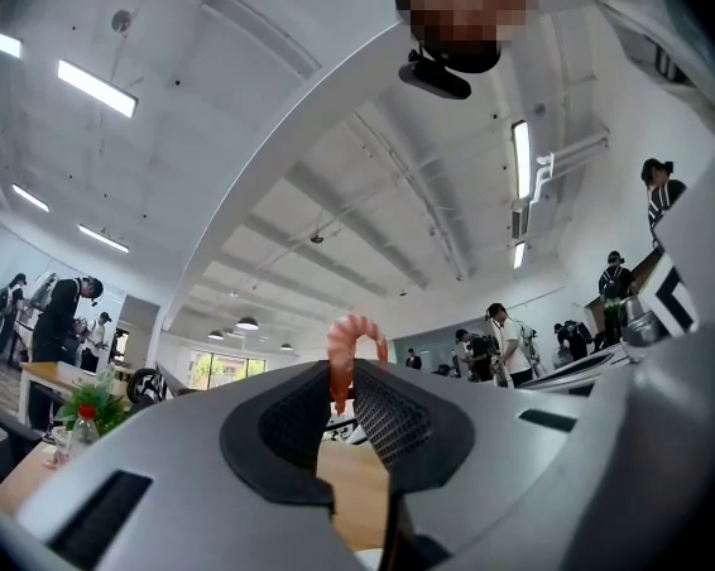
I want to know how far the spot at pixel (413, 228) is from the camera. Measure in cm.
368.9 cm
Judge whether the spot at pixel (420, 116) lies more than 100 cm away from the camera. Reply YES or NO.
YES
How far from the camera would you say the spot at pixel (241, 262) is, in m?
4.115 m
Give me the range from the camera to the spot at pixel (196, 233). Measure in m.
3.055 m
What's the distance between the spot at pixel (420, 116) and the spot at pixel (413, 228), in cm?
218.7 cm
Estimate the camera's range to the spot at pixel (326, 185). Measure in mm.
2631 mm
